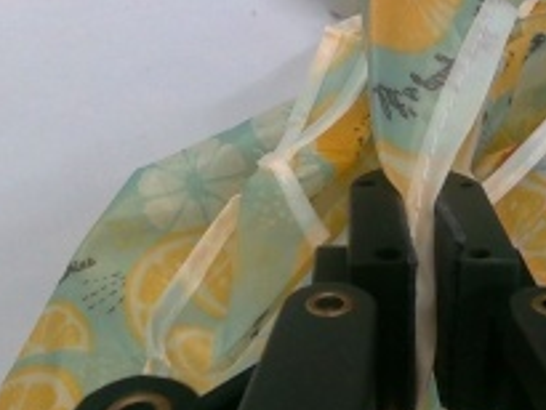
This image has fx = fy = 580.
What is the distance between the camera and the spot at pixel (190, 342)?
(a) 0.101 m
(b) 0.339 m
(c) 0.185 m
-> (c)
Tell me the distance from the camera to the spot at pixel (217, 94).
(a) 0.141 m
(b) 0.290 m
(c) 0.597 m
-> (b)
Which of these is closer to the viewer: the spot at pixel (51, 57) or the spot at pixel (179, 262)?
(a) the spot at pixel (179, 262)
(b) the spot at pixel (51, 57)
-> (a)
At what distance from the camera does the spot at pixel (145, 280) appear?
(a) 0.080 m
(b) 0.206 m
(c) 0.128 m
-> (b)
